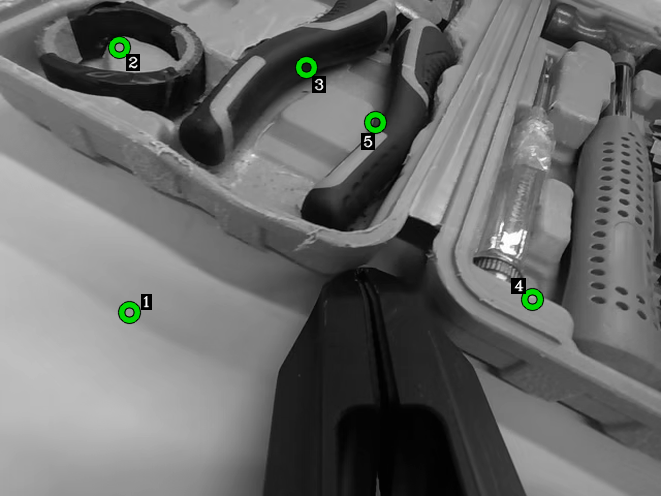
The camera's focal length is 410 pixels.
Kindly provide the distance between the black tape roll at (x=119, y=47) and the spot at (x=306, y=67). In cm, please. 5.6
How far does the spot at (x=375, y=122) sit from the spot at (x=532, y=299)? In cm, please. 7.0
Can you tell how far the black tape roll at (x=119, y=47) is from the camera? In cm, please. 12.0
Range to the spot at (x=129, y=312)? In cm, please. 9.1
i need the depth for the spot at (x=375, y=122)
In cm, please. 12.6
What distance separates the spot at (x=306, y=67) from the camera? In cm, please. 12.6
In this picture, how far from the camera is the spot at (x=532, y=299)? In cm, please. 8.9
